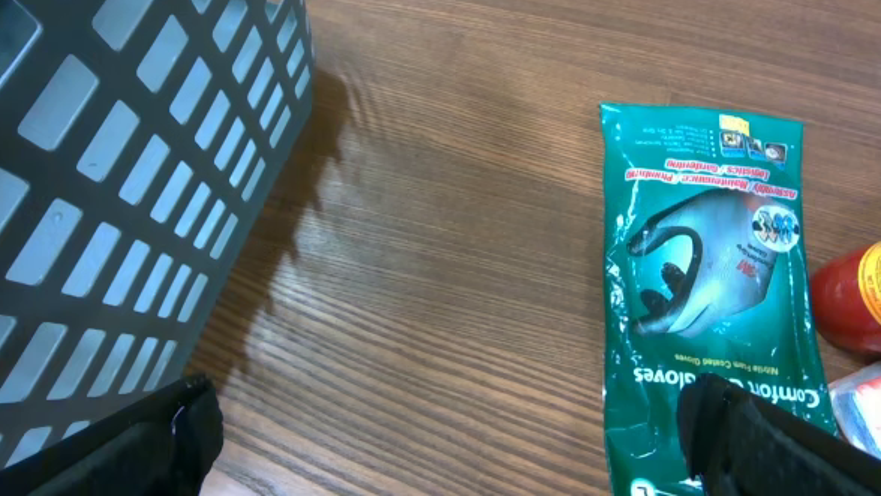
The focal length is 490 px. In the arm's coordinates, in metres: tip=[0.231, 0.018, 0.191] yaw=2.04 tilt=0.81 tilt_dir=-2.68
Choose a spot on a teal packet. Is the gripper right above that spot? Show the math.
Teal packet: at (706, 276)
Going straight down, the gripper lands at: (450, 404)
Gap right in the image ≈ 0.156 m
Gap up in the image ≈ 0.074 m
Image right, in the arm's axes = (cos(yaw), sin(yaw)) = (cos(2.04), sin(2.04)) = (-0.452, 0.892)
Image up, in the arm's axes = (-sin(yaw), cos(yaw)) = (-0.892, -0.452)
Move = gap right * image right + gap up * image up = 0.156 * (-0.452, 0.892) + 0.074 * (-0.892, -0.452) = (-0.137, 0.106) m
Goal = tip + move = (0.231, 0.018) + (-0.137, 0.106) = (0.094, 0.124) m
Distance to move = sqrt((-0.137)^2 + 0.106^2) = 0.173 m
Lined up (within 0.02 m)? 0.173 >= 0.02, so no
